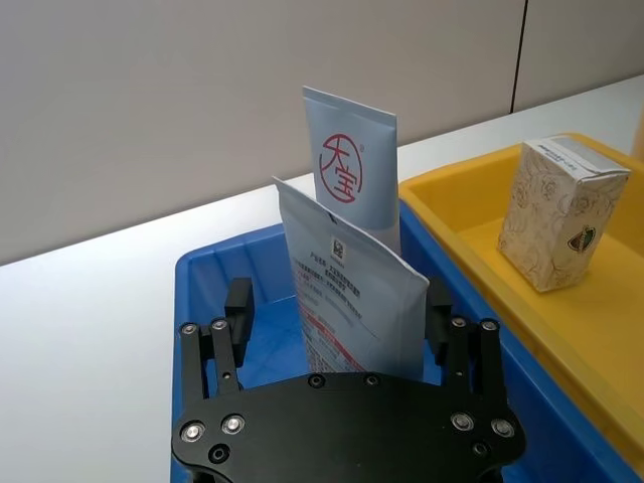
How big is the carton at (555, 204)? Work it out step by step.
Actual size: about 10.5 cm
Endpoints: (523, 274), (583, 145)
Size in pixels = sqrt((583 - 523)^2 + (274 - 145)^2) = 142 px
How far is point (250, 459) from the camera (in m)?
0.100
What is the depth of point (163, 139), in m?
0.407
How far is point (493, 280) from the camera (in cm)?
24.0
